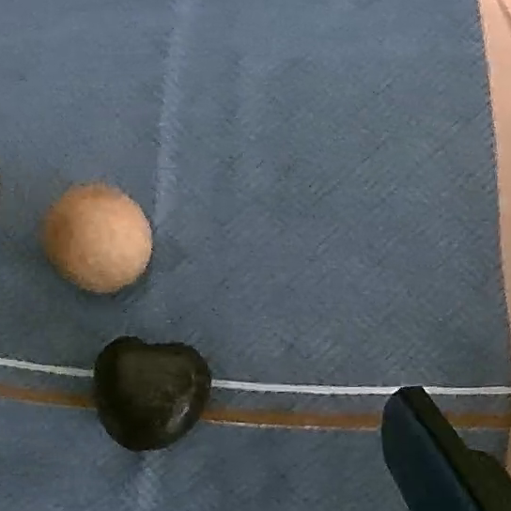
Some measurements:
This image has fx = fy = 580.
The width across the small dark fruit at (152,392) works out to 24 millimeters.
